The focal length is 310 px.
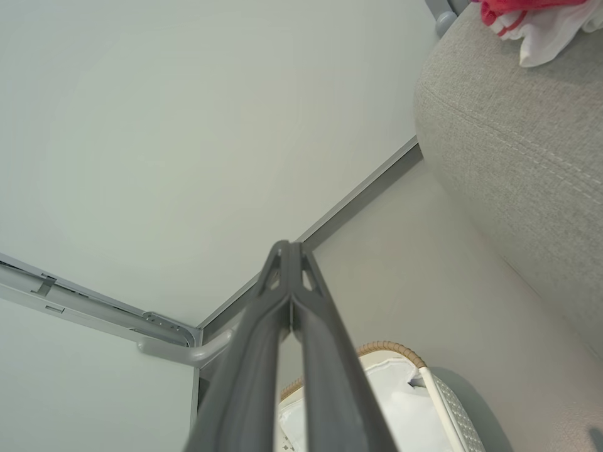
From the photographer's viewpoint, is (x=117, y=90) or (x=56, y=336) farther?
(x=56, y=336)

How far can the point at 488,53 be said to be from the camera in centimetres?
25.7

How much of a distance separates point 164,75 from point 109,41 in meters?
0.10

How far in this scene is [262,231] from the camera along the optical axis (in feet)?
2.49

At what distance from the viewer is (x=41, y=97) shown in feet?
1.60

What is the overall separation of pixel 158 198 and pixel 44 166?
0.22m

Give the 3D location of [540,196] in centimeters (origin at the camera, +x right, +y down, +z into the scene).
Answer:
(15.7, -1.9, 20.9)

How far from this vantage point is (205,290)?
2.774 feet

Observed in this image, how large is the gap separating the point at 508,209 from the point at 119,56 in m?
0.59

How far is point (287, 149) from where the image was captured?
647 mm

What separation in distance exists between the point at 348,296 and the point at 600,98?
56.8 centimetres

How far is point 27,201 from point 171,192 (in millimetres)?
292

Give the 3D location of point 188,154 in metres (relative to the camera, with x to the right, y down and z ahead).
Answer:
(-0.230, -0.146, 0.608)

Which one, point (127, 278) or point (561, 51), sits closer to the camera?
point (561, 51)

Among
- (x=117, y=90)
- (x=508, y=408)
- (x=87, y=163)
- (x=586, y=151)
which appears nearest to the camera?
(x=586, y=151)

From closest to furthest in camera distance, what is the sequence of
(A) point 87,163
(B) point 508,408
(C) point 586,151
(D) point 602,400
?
(C) point 586,151, (D) point 602,400, (B) point 508,408, (A) point 87,163

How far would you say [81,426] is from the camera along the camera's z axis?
54.2 cm

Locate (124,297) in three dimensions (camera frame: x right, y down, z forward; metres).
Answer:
(-0.480, 0.197, 0.800)

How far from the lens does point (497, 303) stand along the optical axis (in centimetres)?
48.2

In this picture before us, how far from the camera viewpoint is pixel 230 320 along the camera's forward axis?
95.7cm

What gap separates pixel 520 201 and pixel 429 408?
31.8cm

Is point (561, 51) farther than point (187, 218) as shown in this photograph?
No

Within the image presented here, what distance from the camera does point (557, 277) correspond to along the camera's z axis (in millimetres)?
221
